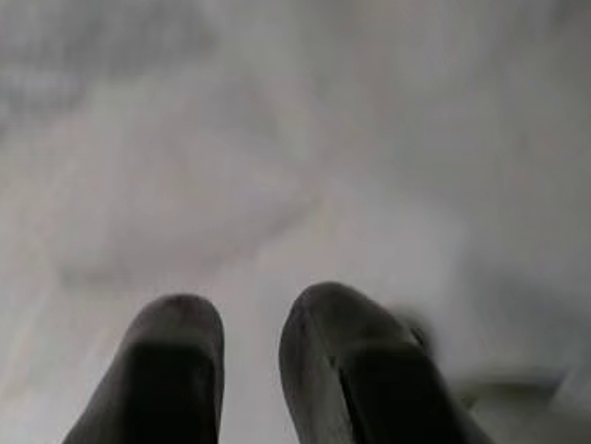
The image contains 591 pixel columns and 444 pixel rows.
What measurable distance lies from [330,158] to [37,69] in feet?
0.957

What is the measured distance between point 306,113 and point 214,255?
0.156 m

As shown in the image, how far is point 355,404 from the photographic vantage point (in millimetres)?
68

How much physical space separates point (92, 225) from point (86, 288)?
0.060 metres

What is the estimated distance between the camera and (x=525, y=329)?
2.157 feet

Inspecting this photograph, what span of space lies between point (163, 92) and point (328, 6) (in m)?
0.173

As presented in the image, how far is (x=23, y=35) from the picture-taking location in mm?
667

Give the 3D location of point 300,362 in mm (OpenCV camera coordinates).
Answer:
(1, 18, 89)

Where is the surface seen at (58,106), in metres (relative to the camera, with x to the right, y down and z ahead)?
(-0.226, -0.110, 0.661)

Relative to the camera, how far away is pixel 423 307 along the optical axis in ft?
2.135

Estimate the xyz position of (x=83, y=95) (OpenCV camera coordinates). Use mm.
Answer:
(-202, -120, 663)

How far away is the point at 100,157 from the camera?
0.657 m

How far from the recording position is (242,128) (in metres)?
0.665

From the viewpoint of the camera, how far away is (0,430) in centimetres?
62.1

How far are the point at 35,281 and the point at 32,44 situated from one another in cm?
22.9

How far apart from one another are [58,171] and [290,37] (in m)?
0.251

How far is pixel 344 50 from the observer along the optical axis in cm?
67.9

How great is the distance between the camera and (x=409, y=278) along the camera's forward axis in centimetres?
65.4
